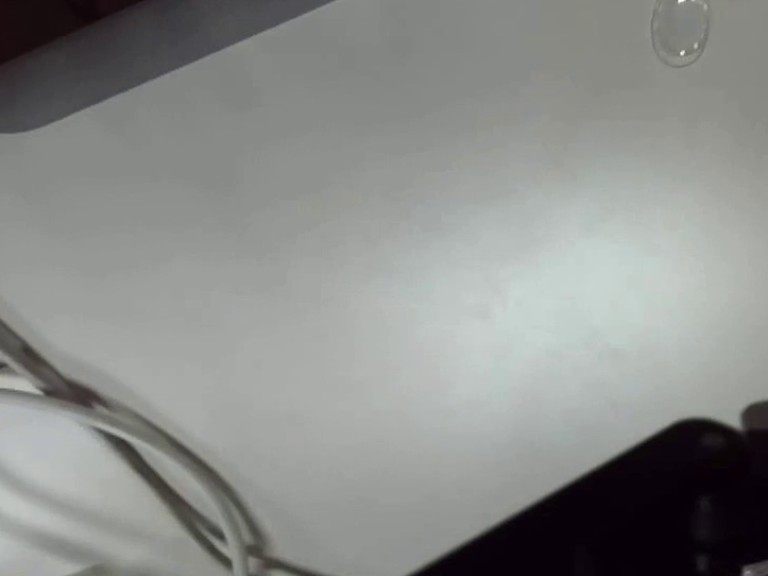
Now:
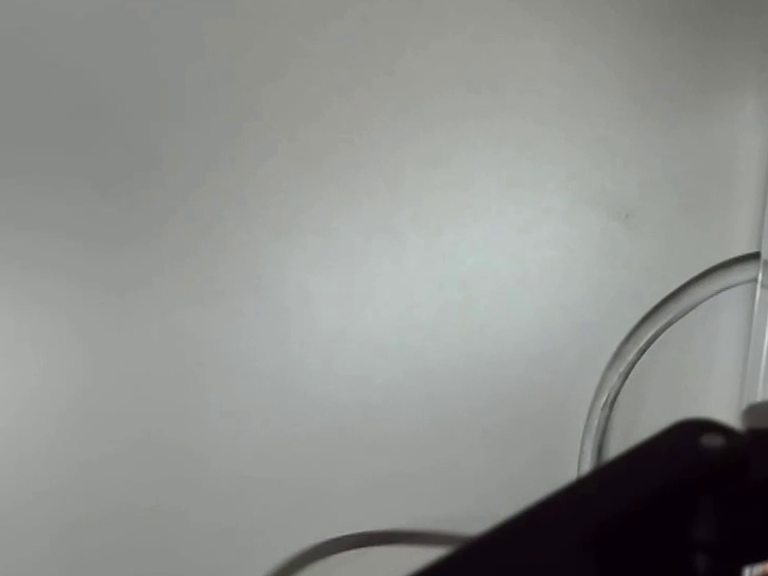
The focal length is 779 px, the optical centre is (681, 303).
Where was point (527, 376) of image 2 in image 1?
out of view
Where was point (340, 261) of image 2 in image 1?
[701, 325]
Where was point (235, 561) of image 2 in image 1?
hidden
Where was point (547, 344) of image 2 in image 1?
out of view
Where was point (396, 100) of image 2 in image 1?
[746, 215]
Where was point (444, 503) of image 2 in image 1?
hidden
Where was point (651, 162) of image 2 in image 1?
out of view
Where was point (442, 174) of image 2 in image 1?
out of view
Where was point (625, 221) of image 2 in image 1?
out of view
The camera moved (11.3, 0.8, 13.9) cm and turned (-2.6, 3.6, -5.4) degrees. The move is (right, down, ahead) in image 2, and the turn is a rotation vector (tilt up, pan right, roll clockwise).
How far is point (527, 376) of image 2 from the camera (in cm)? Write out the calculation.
Same point in image 1: out of view, so can't triangulate
Depth by eye ≈ 31.7 cm
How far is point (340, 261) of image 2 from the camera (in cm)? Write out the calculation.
Same point in image 1: (701, 325)
Lens distortion: small
Without the rotation = (701, 325) rotated by (2.6, -3.6, 5.4) degrees = (652, 289)
Parallax in x = 652 − 340 = 312 px
Pixels from centre = 652 − 681 = -29 px
Depth = (focal length × move right − pixels from centre × move ahead) / parallax = (779 × 11.3 − (-29) × 13.9) / 312 = (8802.7 − (-403.1)) / 312 = 9205.8 / 312 = 29.5 cm
